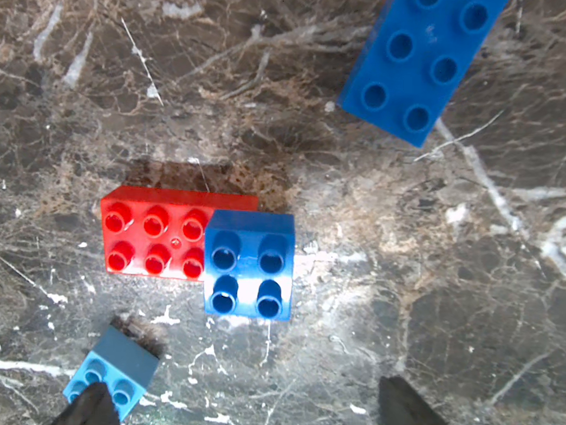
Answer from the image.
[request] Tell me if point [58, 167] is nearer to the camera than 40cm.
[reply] Yep
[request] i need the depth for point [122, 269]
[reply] 15cm
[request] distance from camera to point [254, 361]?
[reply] 19cm
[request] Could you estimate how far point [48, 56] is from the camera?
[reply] 14cm
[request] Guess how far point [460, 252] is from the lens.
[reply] 17cm
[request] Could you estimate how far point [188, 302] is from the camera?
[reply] 18cm
